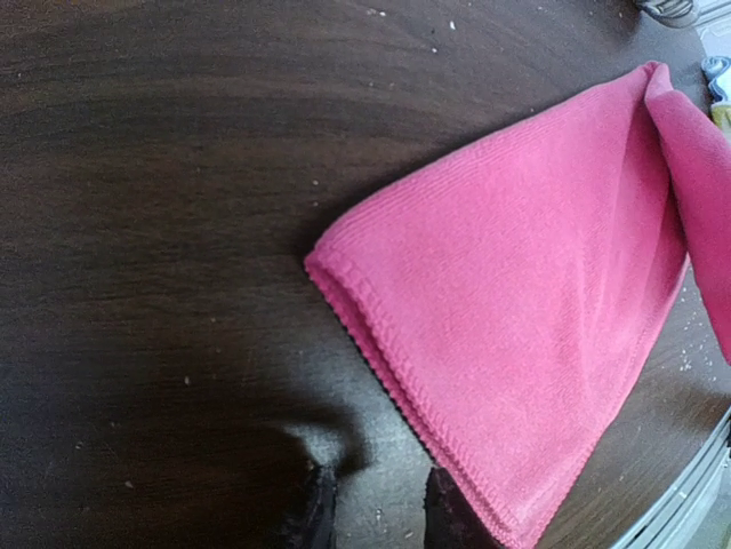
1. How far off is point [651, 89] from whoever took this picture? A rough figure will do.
20 cm.
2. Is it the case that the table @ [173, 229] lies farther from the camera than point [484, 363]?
No.
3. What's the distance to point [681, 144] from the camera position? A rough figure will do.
18 cm.
